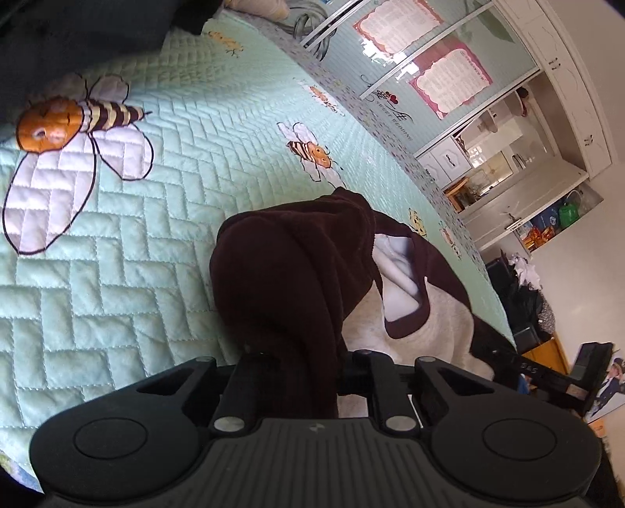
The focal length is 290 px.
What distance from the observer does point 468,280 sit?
797 millimetres

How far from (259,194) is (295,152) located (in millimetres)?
139

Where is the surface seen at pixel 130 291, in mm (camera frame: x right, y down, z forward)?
(-91, 10, 122)

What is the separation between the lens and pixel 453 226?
117.2 cm

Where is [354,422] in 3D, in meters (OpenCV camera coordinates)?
(0.009, 0.035, 0.060)

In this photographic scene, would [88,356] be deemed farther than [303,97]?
No

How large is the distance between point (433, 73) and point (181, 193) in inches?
105.97

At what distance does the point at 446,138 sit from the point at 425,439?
2800mm

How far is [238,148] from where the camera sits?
256mm

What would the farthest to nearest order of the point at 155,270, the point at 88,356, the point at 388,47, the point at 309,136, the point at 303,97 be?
the point at 388,47 > the point at 303,97 > the point at 309,136 > the point at 155,270 > the point at 88,356

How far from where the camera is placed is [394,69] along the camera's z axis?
2.04 metres

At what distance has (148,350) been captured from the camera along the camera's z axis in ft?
0.38

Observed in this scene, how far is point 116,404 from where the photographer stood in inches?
2.24

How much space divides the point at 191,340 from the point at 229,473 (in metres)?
0.10

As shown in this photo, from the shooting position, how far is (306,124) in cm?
44.8

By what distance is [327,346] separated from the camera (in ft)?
0.39

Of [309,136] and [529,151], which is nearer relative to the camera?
[309,136]

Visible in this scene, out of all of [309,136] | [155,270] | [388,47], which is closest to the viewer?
[155,270]

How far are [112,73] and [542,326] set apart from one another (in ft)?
7.24

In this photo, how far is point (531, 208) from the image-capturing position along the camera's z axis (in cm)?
230.7

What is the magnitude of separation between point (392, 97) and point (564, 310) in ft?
7.68

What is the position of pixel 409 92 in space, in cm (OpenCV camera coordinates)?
(81.7, -156.5, 213.8)
